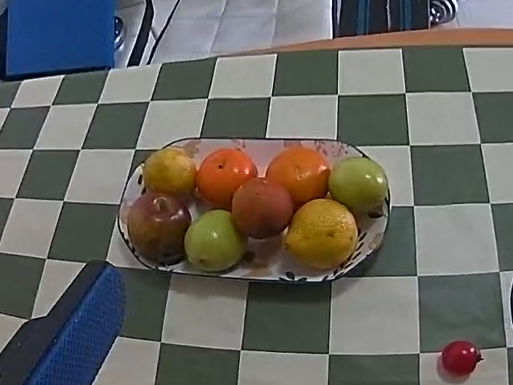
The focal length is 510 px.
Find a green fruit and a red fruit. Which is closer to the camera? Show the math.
Green fruit: at (212, 243), depth ≈ 43.2 cm
Red fruit: at (459, 359), depth ≈ 38.0 cm
Depths: 38.0 < 43.2
Answer: red fruit
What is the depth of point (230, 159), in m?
0.489
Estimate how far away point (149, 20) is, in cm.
125.5
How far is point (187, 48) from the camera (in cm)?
112.5
